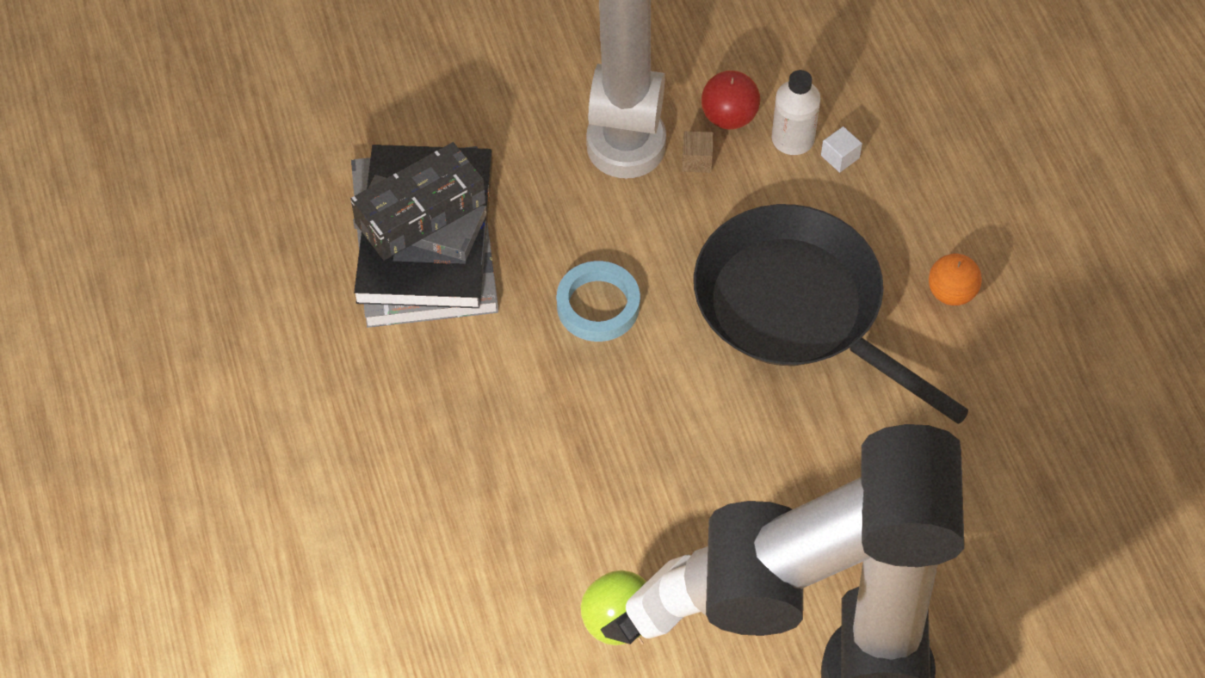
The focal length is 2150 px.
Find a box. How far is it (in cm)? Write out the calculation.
Position in the image: (418, 200)
Edges: (362, 232), (474, 168)
Size in pixels = √((474 − 362)² + (232 − 168)²) = 129 px
True size ≈ 16.2 cm
Depth = focal length × true size ÷ size in pixels = 2150 × 16.2 ÷ 129 = 270.0 cm
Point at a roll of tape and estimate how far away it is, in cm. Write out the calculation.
Position in the image: (598, 274)
Edges: (557, 301), (639, 301)
Size in pixels = 639 − 557 = 82 px
True size ≈ 10.4 cm
Depth = focal length × true size ÷ size in pixels = 2150 × 10.4 ÷ 82 = 272.7 cm
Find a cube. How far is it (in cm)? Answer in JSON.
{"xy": [841, 149], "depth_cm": 282.8}
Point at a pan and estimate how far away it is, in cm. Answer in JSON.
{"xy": [799, 292], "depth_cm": 275.2}
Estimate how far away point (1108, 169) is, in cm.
285.5
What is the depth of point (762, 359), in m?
2.654
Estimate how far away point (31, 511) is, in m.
2.598
